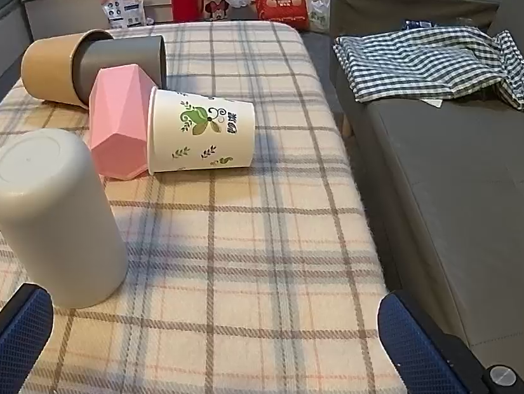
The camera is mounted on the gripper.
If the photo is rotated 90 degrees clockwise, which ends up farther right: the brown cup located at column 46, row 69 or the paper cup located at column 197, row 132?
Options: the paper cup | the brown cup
the brown cup
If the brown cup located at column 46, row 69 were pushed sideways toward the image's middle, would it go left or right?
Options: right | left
right
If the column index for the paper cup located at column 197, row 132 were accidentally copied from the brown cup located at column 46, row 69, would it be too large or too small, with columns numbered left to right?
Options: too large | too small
too small
